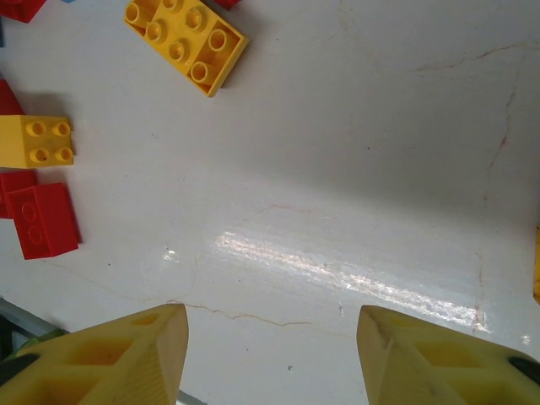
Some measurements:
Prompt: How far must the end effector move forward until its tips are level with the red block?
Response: ~0.115 m

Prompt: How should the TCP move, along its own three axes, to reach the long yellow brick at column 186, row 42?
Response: 0.041 m left, 0.070 m up, 0.103 m forward

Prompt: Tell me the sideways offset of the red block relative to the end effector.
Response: 0.149 m left

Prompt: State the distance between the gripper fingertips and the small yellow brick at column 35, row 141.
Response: ~0.191 m

